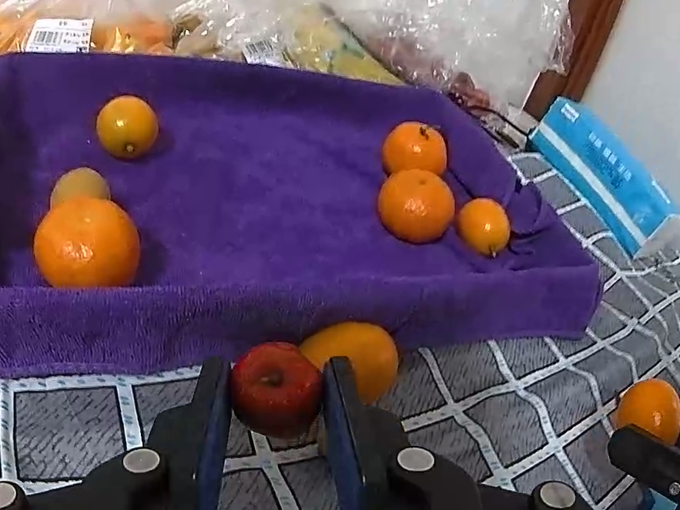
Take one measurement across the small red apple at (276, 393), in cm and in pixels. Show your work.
Actual size ~ 2.4 cm
Endpoints: (276, 341), (276, 438)
Size in pixels = 438 - 341 = 97 px
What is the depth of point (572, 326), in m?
0.227
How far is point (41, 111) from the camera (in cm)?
24.9
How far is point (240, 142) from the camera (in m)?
0.287
